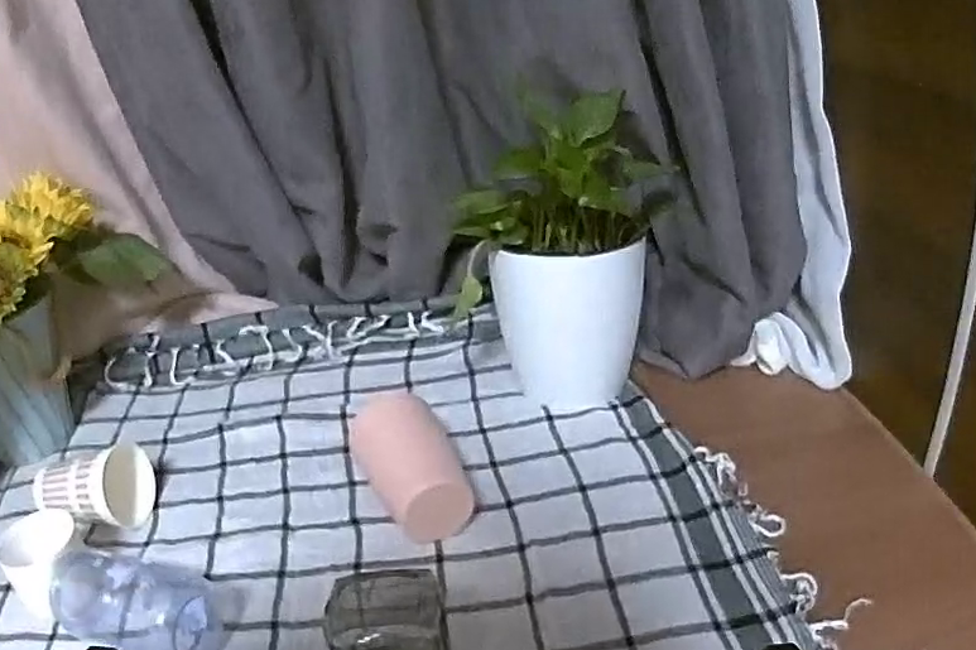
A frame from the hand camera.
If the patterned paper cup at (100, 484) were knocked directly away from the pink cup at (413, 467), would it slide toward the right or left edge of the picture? left
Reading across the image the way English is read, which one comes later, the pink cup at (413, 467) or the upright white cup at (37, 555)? the pink cup
